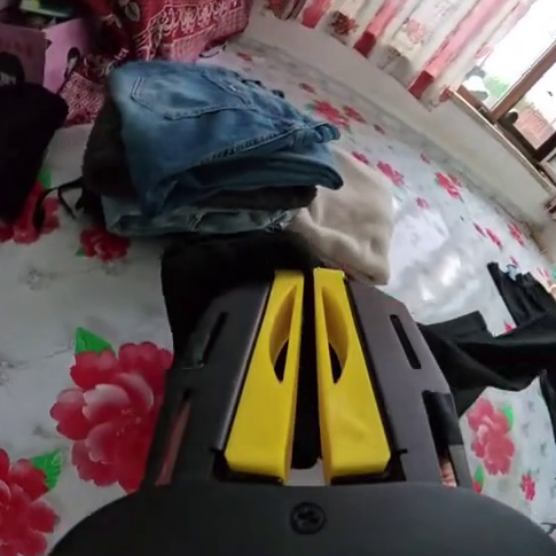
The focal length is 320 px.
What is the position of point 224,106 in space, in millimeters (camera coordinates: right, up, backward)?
(-75, 223, -385)

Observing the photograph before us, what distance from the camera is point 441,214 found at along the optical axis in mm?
1192

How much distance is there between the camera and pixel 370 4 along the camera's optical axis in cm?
108.5

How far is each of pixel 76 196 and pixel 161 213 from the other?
8.79 inches

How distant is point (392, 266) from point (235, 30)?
124.1cm

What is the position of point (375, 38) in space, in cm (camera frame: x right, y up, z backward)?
(43.2, 113.3, -121.8)

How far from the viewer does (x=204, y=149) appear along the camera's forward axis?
347mm

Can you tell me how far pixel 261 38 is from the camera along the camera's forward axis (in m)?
1.28

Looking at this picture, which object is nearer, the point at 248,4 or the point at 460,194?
the point at 248,4

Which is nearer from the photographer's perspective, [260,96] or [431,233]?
[260,96]

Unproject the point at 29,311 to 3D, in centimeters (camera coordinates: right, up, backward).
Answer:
(-33.2, -4.6, -35.9)

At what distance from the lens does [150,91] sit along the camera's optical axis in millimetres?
368

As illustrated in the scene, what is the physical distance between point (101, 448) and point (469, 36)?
76.20 inches

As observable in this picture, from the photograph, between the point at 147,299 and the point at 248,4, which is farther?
the point at 248,4

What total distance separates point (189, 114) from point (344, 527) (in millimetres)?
416

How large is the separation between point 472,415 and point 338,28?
1590 mm

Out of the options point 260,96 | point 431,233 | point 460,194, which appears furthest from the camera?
point 460,194

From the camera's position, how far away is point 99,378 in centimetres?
36.1

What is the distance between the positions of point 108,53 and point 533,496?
56.96 inches

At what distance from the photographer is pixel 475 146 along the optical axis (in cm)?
164.7

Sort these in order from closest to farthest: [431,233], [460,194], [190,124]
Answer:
1. [190,124]
2. [431,233]
3. [460,194]

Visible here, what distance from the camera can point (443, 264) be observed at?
3.110 feet

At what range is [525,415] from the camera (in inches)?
27.45
